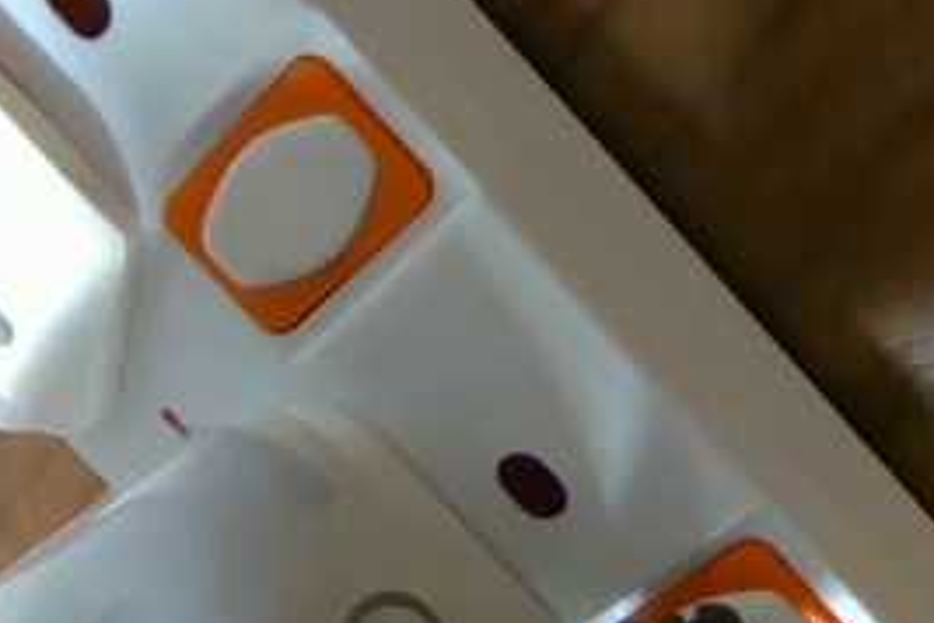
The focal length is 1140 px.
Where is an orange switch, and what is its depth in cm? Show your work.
Position in the image: (302, 190)
Opposite edges: (231, 130), (362, 261)
Apparent span = √((362 - 231)² + (261 - 130)²) = 185 px
Physical span ≈ 1.5 cm
Depth = focal length × physical span / apparent span = 1140 × 1.5 / 185 = 9.2 cm
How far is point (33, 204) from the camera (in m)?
0.10
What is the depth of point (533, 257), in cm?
9.3
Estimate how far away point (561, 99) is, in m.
0.11
